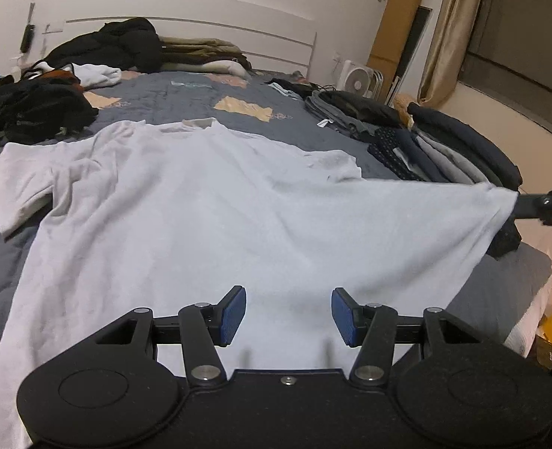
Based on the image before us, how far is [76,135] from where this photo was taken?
453 mm

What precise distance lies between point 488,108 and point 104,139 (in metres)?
1.888

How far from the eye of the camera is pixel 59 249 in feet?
0.764

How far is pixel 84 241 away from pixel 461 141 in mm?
735

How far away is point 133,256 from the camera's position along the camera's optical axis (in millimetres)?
262

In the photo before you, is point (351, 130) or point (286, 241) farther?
point (351, 130)

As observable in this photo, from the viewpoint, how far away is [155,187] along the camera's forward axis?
1.198 ft

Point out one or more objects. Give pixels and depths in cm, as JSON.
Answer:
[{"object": "bed", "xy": [192, 90], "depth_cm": 93.6}]

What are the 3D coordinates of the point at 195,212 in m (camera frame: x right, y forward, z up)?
(-0.103, 0.343, 0.015)

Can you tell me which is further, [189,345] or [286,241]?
[286,241]

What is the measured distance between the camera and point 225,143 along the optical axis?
0.514 metres

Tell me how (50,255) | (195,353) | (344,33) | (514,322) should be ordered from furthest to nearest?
(344,33), (514,322), (50,255), (195,353)

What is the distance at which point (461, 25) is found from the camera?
44.12 inches

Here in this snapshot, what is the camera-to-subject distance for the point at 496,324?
0.305 metres

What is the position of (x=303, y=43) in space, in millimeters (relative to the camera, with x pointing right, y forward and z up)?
(191, 1723, 1328)

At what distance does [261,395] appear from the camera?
0.055 m

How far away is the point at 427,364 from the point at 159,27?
1909mm

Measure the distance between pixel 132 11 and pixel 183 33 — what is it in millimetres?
388
